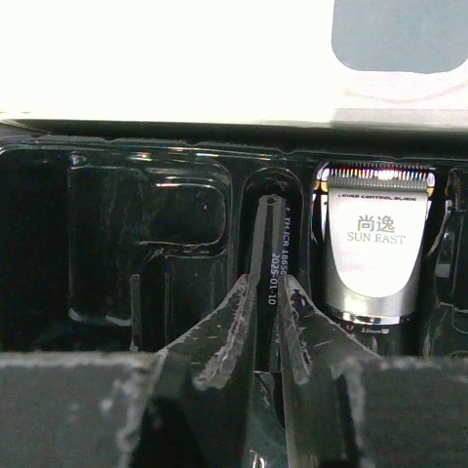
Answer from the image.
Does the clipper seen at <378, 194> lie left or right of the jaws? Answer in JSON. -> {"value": "right"}
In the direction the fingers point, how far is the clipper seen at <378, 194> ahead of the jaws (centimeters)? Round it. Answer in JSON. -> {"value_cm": 3}
